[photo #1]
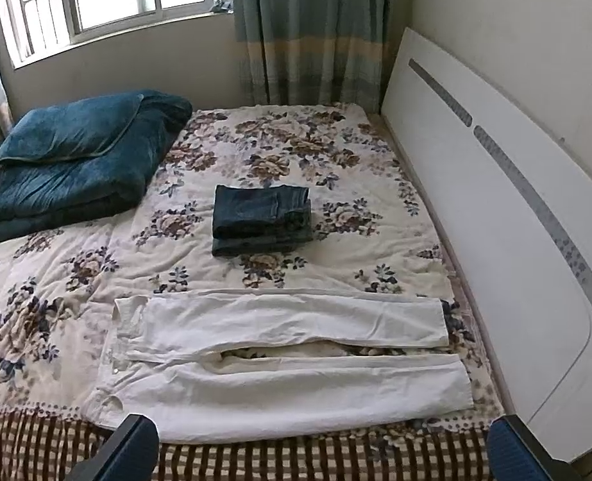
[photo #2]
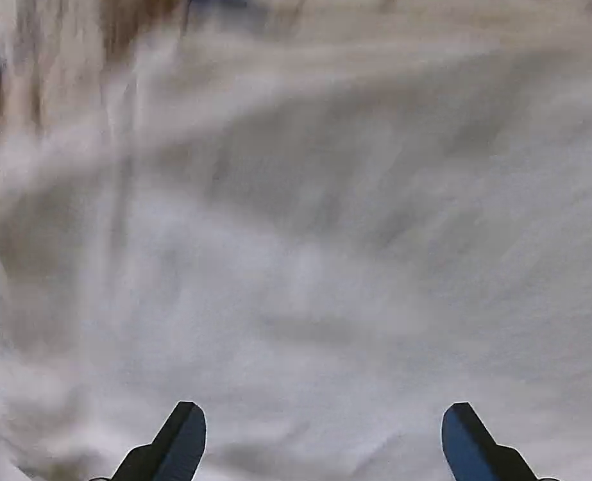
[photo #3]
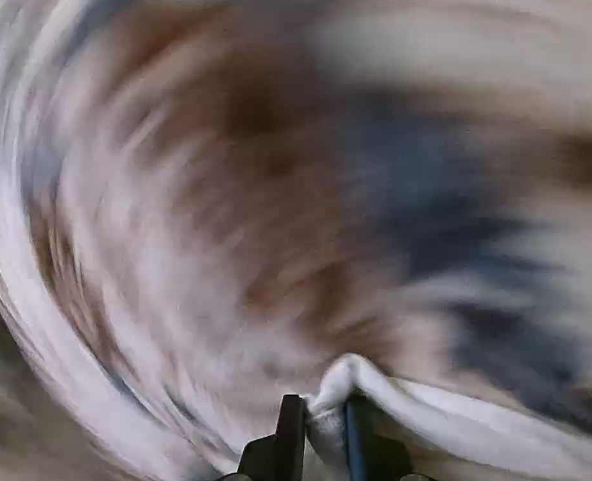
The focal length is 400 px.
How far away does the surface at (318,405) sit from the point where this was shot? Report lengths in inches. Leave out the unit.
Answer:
3.9
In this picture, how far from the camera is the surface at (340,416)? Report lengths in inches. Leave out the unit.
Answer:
3.8
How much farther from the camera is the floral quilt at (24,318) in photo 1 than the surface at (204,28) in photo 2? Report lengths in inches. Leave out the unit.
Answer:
31.9
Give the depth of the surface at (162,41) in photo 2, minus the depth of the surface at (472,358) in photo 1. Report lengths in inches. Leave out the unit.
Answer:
-27.0
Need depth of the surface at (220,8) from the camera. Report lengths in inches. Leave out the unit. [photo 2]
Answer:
5.7
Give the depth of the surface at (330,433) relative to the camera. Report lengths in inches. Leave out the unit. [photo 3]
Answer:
3.9
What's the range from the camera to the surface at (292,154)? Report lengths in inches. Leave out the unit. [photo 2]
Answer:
5.2
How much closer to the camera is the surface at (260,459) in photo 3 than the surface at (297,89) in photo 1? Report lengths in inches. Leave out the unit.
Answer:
75.5
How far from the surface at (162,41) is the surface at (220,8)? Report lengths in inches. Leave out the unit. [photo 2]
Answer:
1.1
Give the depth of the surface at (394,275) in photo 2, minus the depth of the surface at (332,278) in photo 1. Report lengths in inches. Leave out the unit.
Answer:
-36.1
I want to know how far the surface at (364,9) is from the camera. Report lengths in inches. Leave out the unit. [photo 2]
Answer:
5.0
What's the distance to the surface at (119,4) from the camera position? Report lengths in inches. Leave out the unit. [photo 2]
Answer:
6.4
